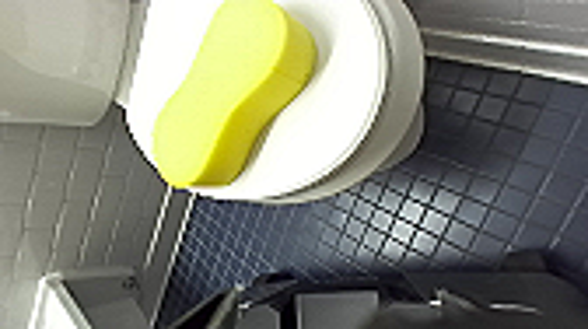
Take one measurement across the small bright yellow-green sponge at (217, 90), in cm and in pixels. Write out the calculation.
True size ≈ 10.7 cm
Edge pixels: (189, 74), (268, 119)
Size in pixels = √((268 − 189)² + (119 − 74)²) = 91 px
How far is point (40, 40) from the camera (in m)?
0.534
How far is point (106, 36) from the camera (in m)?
0.605
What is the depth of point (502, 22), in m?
0.595
